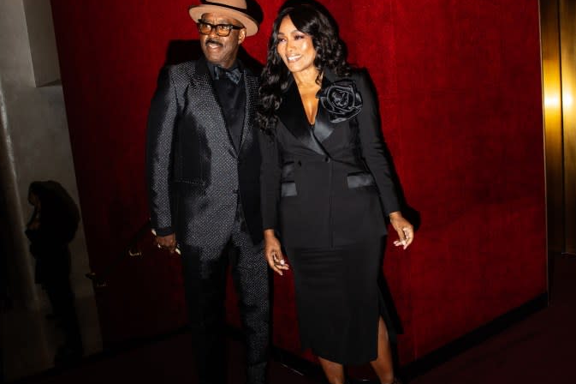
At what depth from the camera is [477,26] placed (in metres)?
2.79

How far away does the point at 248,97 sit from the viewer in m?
2.32

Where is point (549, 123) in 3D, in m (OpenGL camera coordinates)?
(1.87, 0.49, -4.08)

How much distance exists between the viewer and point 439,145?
2652 millimetres

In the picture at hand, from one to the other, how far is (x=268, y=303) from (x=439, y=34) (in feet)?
4.71

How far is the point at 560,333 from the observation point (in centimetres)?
296

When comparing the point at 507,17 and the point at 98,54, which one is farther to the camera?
the point at 98,54

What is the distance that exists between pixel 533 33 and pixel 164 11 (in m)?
2.11

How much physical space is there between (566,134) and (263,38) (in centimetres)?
253

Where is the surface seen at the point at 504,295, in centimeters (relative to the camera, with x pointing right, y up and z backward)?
(117, -56, -306)

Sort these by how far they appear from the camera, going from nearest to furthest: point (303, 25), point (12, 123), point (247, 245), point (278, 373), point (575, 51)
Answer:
point (303, 25) → point (247, 245) → point (278, 373) → point (575, 51) → point (12, 123)

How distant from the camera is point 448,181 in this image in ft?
8.91

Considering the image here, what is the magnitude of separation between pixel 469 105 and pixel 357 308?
4.04 feet

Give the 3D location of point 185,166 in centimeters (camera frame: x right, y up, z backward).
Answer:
(-40, 10, -231)

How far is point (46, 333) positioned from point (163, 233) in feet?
17.7

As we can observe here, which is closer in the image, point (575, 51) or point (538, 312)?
point (538, 312)

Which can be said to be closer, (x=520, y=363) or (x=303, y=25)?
(x=303, y=25)

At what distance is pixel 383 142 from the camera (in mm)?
2135

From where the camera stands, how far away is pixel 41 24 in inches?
275

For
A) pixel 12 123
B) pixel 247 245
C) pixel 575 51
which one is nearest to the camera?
pixel 247 245

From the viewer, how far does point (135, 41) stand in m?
3.88

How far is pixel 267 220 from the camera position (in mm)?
2217

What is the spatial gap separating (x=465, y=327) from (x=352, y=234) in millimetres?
1144
